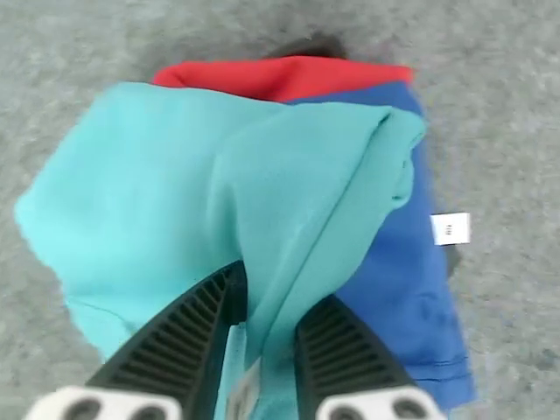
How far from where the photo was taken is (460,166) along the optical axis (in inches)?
9.44

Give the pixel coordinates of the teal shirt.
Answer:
(176, 175)

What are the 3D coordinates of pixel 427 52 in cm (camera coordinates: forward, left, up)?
(24.5, -8.6, 9.8)

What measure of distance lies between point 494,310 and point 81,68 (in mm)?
298

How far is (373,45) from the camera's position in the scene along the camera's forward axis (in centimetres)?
24.7

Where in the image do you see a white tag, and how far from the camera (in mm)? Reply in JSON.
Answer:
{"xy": [451, 227], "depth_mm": 238}

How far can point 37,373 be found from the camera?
24.7 cm

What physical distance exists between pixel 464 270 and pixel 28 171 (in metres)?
0.280

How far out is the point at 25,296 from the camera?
0.821 feet

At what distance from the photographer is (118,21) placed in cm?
25.8

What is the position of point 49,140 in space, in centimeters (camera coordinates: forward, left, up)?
(25.5, 15.4, 4.5)

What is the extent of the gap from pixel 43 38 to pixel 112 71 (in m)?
0.054

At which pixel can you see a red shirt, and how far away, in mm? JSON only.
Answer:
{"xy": [289, 73], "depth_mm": 211}

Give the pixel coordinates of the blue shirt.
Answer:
[411, 298]

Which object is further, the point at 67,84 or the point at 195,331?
the point at 67,84

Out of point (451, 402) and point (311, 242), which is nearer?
point (311, 242)

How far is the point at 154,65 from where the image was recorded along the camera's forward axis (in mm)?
254

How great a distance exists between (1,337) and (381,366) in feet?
0.867

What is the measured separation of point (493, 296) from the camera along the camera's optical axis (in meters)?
0.235

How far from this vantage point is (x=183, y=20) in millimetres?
255

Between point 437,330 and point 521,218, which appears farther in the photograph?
point 521,218
